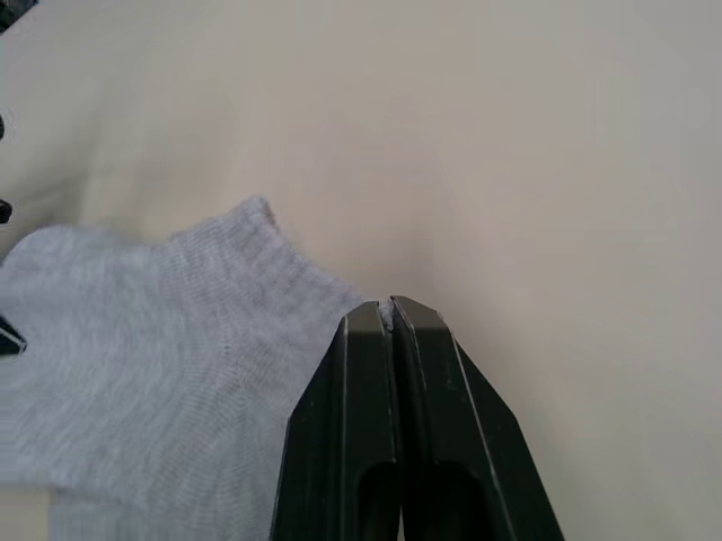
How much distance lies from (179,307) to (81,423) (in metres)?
0.058

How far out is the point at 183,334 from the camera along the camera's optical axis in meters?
0.140

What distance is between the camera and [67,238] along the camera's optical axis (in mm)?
204

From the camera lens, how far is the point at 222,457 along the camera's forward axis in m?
0.114

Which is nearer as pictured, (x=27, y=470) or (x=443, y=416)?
(x=443, y=416)

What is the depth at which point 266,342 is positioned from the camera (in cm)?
12.0

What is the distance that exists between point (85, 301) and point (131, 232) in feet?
0.205

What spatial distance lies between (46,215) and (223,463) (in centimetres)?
25.7

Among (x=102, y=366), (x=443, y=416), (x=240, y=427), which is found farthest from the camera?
(x=102, y=366)

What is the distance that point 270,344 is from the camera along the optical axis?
0.392 ft

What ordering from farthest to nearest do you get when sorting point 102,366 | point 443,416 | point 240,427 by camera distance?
point 102,366 → point 240,427 → point 443,416

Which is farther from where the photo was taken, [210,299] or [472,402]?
[210,299]

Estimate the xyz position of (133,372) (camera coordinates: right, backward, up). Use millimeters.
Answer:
(-78, -150, -36)

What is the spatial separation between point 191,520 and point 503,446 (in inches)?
3.56

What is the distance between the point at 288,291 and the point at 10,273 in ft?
0.526

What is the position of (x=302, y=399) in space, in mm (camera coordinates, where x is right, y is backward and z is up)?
(-9, -67, -20)

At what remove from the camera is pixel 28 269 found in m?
0.198

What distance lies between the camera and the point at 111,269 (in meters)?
0.174

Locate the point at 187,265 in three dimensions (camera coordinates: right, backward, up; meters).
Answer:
(-0.058, -0.146, 0.001)

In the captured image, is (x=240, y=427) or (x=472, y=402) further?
(x=240, y=427)

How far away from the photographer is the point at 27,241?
8.15 inches

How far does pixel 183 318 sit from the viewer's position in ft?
0.466
